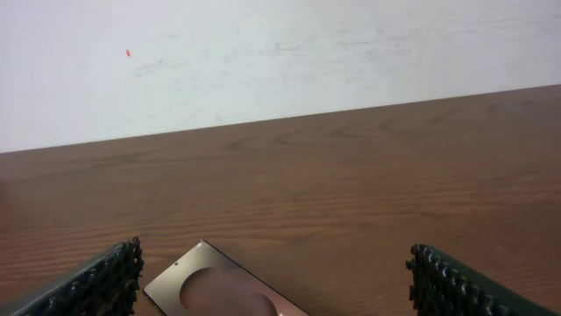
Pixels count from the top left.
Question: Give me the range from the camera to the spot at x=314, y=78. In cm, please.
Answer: 59.0 cm

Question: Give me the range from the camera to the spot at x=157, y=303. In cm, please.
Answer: 26.5 cm

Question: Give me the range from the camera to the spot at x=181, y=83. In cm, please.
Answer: 56.0 cm

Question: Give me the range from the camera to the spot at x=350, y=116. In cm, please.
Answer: 60.8 cm

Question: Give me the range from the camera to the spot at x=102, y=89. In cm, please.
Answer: 55.0 cm

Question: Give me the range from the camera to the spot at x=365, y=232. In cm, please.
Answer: 32.5 cm

